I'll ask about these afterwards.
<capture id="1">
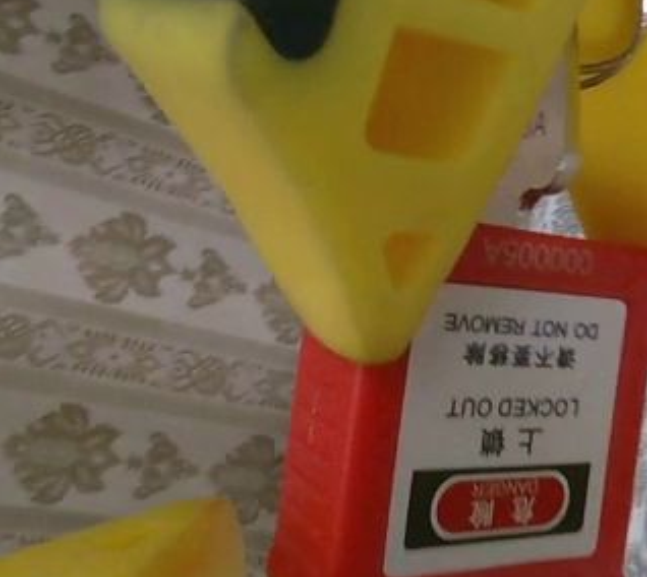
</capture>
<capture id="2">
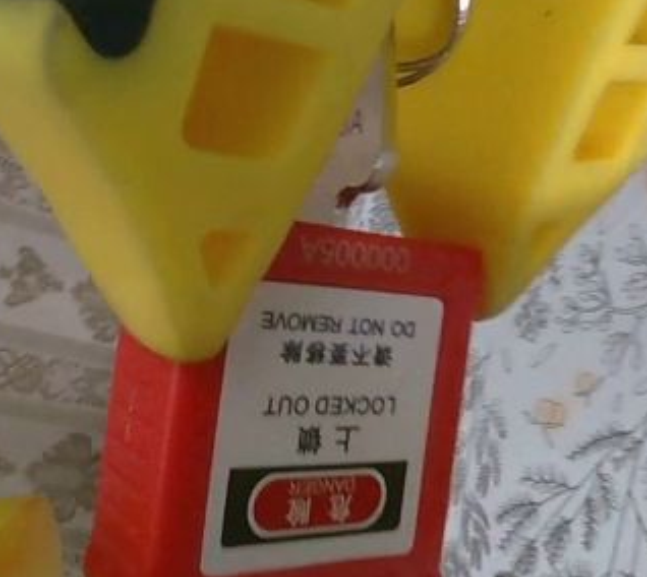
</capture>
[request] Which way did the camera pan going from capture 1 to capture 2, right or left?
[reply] Right
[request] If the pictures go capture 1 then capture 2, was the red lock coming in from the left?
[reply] No
